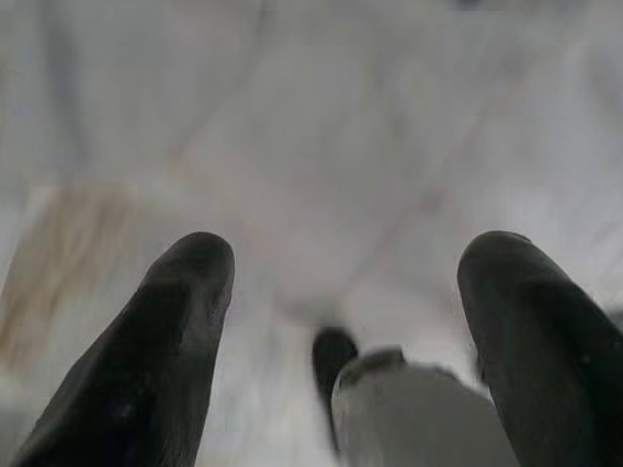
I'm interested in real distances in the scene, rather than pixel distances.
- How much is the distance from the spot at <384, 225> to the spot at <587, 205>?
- I'd say 33.2cm.
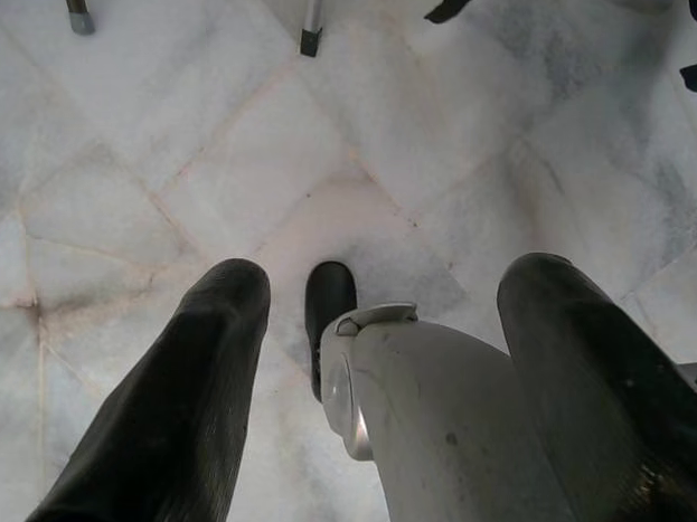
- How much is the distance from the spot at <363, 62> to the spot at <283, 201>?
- I'd say 22.3cm.
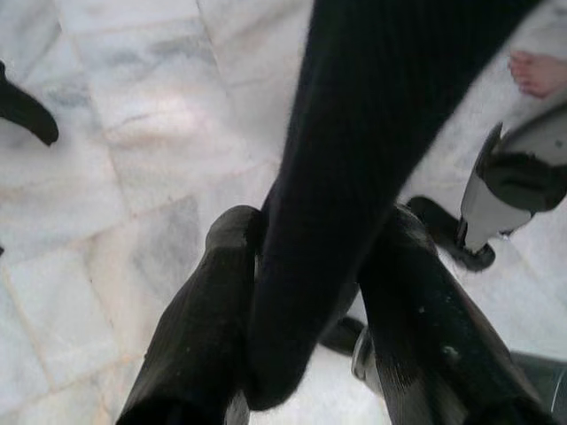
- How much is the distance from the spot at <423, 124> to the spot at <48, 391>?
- I'd say 87.0cm.
